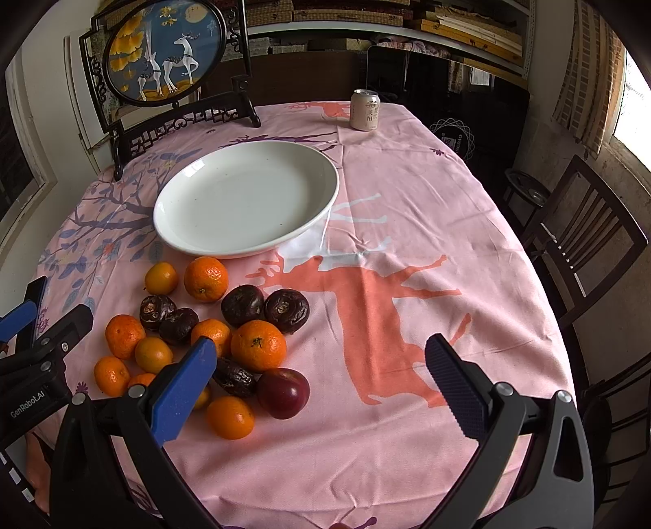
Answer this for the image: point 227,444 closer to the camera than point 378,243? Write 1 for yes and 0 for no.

1

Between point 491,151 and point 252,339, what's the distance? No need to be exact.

1542 mm

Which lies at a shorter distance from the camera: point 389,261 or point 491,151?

point 389,261

